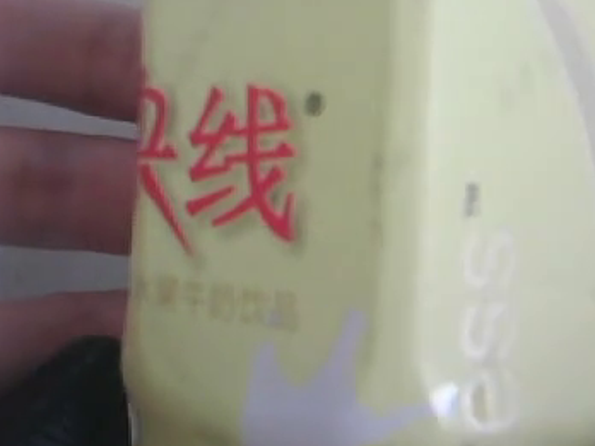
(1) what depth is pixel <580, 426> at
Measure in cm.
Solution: 8.8 cm from the camera.
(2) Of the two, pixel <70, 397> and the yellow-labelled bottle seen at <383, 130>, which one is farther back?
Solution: Pixel <70, 397> is the more distant one.
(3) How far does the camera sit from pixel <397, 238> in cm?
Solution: The camera is 7.7 cm from pixel <397, 238>.
